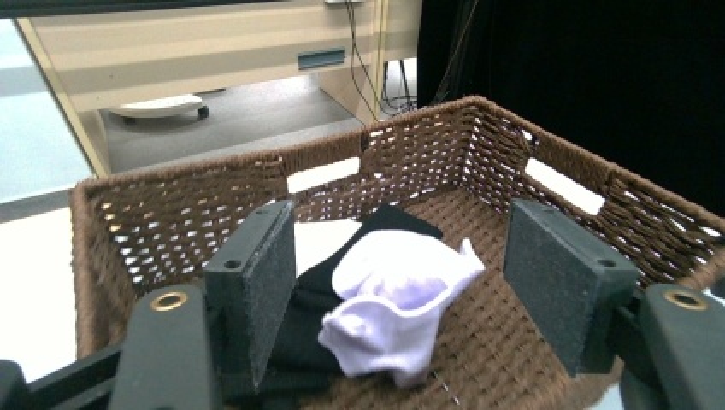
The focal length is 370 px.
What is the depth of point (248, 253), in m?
0.075
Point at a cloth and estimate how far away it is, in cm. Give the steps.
Location: (400, 277)
Edge pixels: (351, 376), (428, 236)
Size in pixels = √((428 − 351)² + (376 − 236)²) = 160 px
Actual size ≈ 12.1 cm
Depth = focal length × actual size / size in pixels = 370 × 12.1 / 160 = 28.0 cm
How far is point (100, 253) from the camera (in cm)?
24.0
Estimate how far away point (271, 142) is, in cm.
174.7
